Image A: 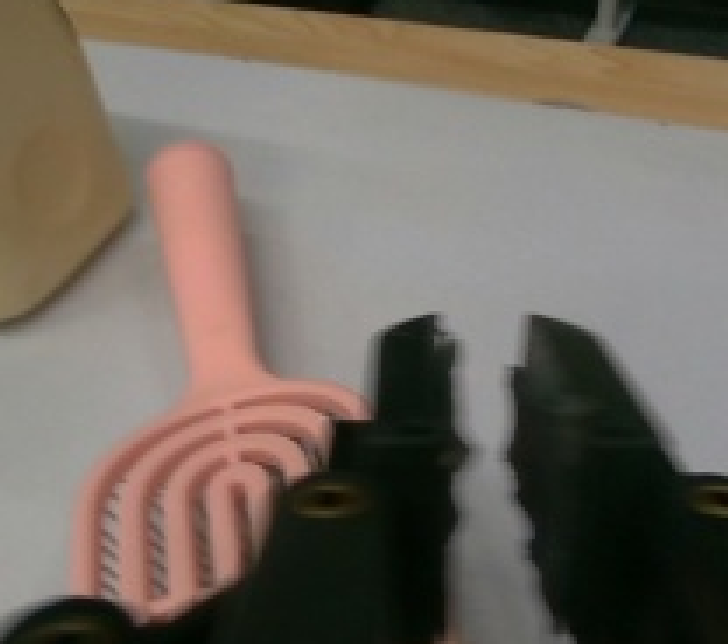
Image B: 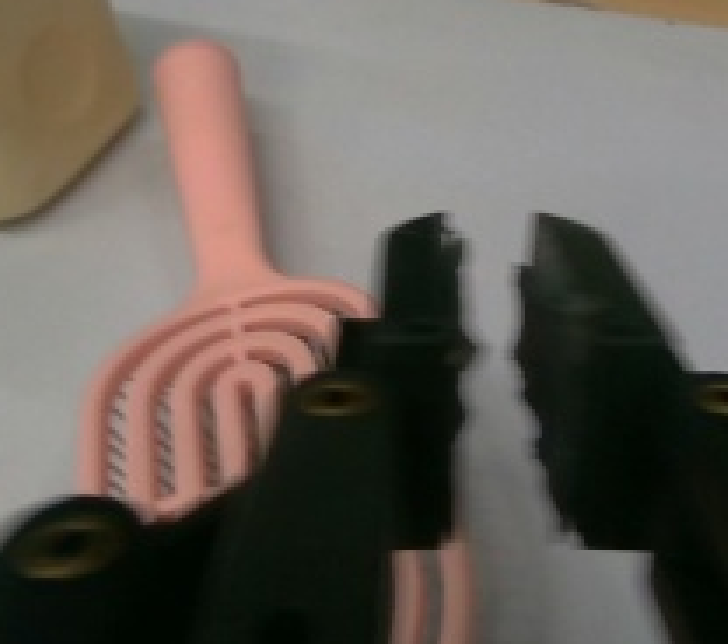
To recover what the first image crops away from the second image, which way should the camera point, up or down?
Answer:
Down.
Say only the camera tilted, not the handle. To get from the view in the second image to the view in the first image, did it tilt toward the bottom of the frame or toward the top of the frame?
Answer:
Toward the top of the frame.
